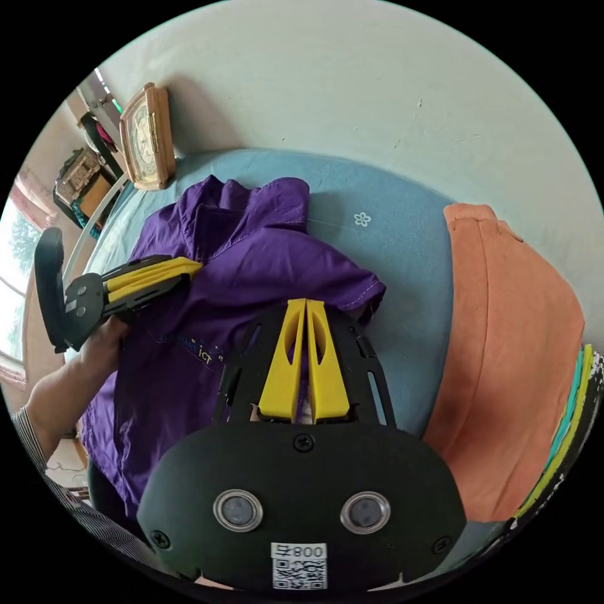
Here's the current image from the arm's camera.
- the spot at pixel column 297, row 438 depth value: 46 mm
- the spot at pixel column 248, row 170 camera range: 332 mm
- depth margin the spot at pixel column 409, row 308 over the spot at pixel column 277, row 384: 141 mm
- distance from the spot at pixel column 248, row 170 to the spot at pixel column 297, row 438: 483 mm
- the spot at pixel column 308, row 160 distance to camera: 311 mm
